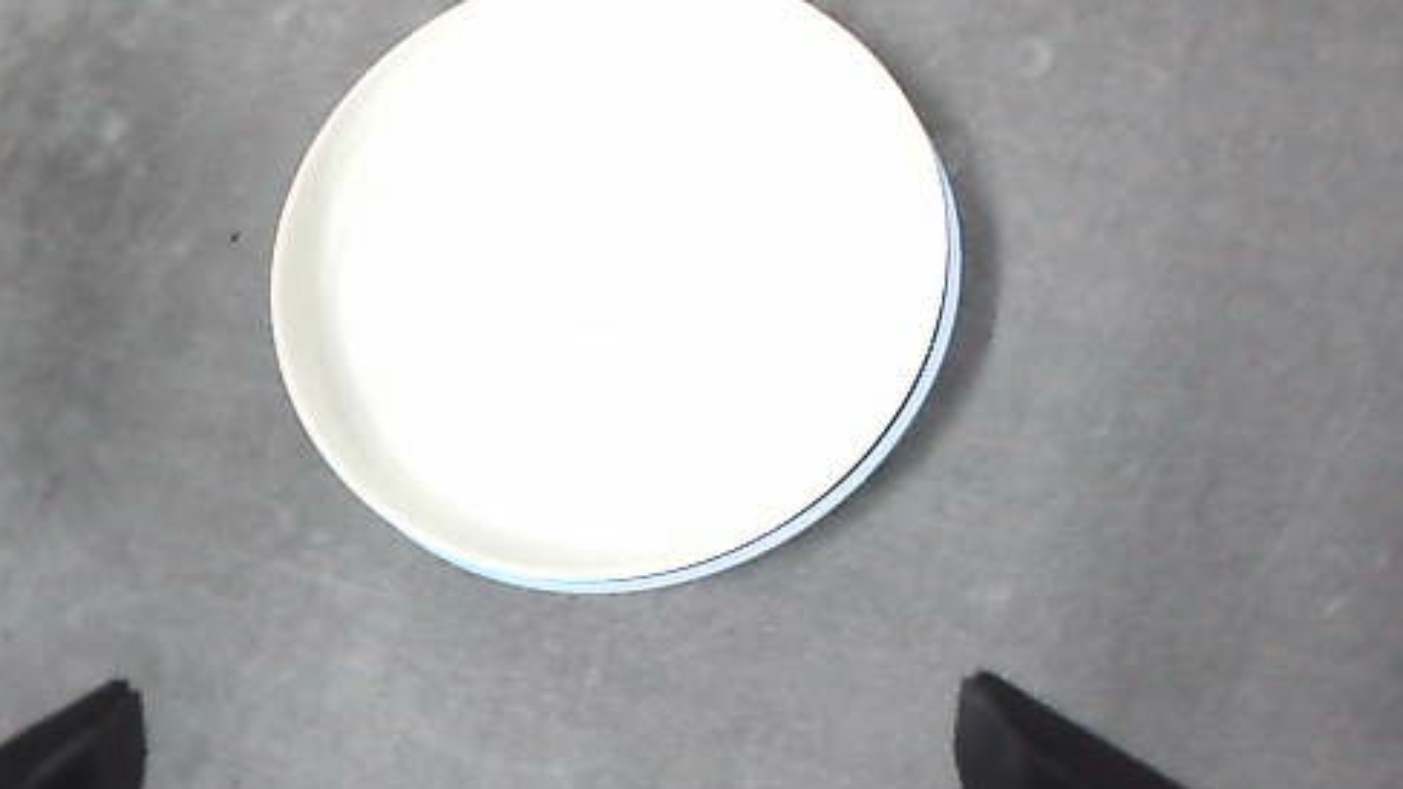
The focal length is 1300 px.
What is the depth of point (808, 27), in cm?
40.7
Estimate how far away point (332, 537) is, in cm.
40.8
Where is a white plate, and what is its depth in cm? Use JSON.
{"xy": [620, 254], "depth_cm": 41.7}
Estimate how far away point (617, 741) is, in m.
0.359
